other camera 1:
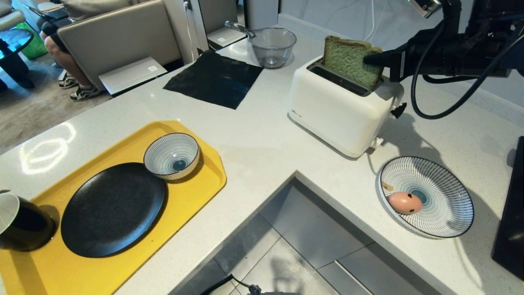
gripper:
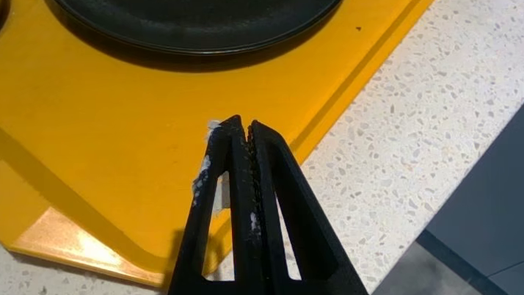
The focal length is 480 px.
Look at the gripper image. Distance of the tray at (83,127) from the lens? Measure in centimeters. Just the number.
24.4
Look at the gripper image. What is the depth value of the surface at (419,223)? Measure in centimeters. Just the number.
24.3
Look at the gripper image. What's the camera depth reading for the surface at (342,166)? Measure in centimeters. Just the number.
25.3
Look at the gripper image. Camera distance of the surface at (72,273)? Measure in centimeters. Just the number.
21.0
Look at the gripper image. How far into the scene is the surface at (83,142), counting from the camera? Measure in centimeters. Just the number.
24.1
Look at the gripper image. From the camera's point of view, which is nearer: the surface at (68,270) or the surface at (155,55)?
surface at (68,270)
